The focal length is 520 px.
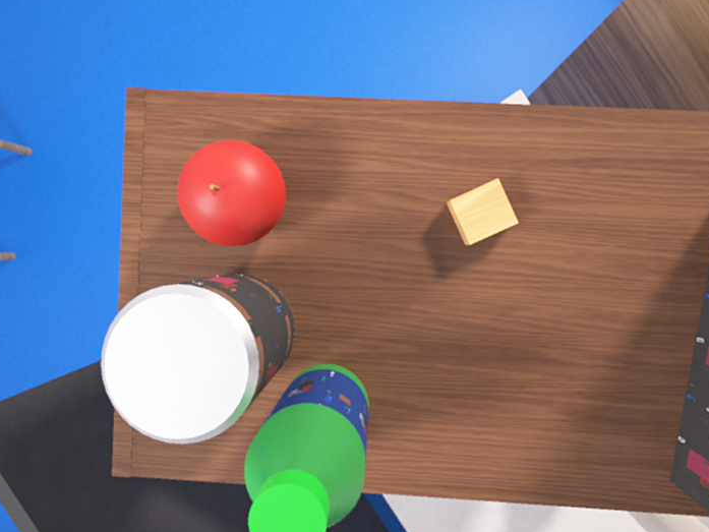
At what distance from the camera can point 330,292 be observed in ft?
1.129

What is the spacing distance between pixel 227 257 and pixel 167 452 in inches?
5.41

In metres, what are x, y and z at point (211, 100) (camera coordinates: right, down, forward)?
(-0.094, -0.109, 0.343)

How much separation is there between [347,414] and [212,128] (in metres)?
0.204

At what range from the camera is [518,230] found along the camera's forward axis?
33.7cm

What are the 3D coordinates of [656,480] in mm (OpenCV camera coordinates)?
(196, 139, 338)

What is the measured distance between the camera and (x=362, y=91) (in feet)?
5.922

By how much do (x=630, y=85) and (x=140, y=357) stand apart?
35.41 inches

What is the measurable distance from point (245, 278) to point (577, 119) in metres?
0.232

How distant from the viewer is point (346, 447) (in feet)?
0.781

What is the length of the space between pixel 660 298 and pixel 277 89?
1.682m

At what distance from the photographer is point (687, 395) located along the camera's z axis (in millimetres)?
333

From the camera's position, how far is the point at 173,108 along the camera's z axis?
0.345 m

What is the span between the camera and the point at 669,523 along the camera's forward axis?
0.568 meters

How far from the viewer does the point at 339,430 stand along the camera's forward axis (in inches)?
9.51

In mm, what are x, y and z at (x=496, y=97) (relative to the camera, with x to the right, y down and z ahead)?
(488, -578, 1783)

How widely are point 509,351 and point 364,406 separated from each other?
0.336 feet

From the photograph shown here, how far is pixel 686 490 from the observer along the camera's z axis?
1.047 ft
